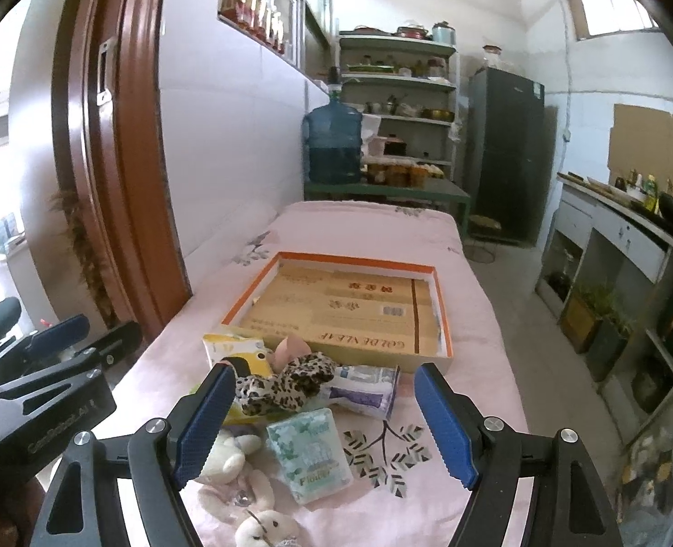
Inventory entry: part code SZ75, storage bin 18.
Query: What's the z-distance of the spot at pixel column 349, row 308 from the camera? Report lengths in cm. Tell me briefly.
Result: It's about 42.6 cm away.
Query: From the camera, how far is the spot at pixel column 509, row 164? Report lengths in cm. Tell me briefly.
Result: Its depth is about 188.3 cm.
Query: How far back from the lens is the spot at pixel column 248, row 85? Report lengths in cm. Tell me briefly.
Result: The spot at pixel column 248, row 85 sits about 59.7 cm away.
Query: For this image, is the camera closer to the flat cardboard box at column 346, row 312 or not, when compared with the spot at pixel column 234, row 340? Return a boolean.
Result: False
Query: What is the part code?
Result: The part code is SZ75.
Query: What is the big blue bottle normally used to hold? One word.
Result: Water
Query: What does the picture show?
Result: A robot gripper faces a pink cloth-covered surface holding a shallow cardboard box, soft toys and small packages, in a room with shelves, a dark refrigerator and a counter.
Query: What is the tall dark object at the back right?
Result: It is a dark refrigerator.
